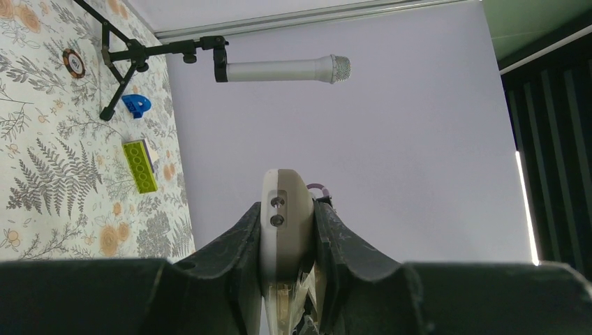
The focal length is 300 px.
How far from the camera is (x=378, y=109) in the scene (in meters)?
0.857

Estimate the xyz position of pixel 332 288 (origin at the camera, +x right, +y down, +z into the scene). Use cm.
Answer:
(0.9, 3.1, 7.9)

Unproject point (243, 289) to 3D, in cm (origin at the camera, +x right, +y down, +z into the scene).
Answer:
(-1.3, 2.9, 7.3)

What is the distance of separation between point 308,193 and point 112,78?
1.792ft

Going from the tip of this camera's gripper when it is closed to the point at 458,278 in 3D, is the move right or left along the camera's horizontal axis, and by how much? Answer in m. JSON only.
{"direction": "right", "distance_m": 0.020}

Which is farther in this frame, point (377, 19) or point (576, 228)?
point (576, 228)

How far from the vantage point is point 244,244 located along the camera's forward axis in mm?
91

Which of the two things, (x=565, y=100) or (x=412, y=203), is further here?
(x=565, y=100)

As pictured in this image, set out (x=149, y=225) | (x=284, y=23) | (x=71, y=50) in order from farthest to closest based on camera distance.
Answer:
(x=284, y=23) → (x=149, y=225) → (x=71, y=50)

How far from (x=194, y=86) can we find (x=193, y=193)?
0.304m

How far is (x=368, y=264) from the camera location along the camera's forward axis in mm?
74

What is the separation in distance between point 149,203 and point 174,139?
245mm

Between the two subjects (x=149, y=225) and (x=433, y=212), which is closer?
(x=149, y=225)

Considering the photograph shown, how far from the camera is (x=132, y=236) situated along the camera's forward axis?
50.5 centimetres

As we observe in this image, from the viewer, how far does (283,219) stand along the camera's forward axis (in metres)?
0.113

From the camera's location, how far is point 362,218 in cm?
84.2

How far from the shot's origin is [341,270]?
0.068 metres

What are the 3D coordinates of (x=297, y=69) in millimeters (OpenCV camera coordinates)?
(1, -172, 510)

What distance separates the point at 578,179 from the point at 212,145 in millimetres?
2305

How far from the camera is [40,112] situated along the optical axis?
1.145ft

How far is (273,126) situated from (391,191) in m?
0.380

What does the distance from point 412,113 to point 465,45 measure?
10.34 inches

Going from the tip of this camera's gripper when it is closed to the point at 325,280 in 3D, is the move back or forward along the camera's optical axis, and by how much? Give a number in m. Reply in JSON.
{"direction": "back", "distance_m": 0.058}

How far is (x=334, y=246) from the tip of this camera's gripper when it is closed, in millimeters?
61

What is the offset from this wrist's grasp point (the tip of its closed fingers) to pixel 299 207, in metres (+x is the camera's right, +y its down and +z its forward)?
(0.003, -0.004, -0.033)

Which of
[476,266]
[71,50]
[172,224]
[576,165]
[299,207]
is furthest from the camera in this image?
[576,165]

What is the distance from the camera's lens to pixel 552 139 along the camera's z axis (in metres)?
2.004
